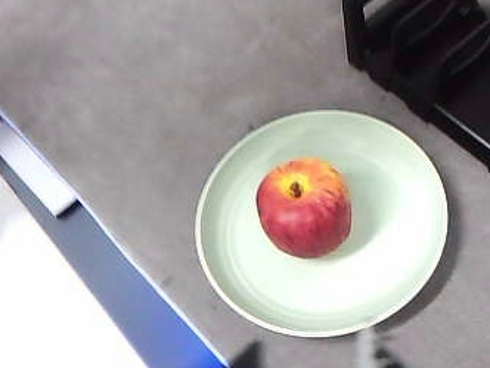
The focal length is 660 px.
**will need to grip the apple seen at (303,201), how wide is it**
Roughly 2.7 inches.

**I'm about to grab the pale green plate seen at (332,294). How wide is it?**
About 7.8 inches across.

